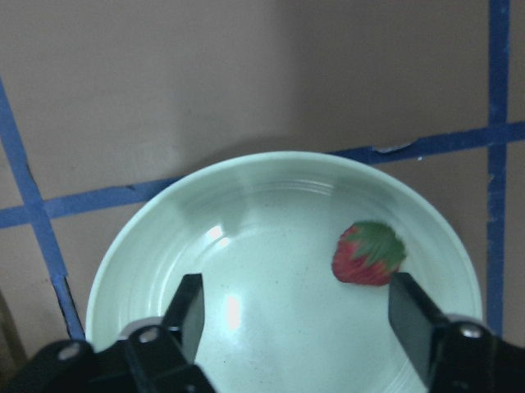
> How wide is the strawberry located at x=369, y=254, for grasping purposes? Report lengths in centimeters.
~3.4cm
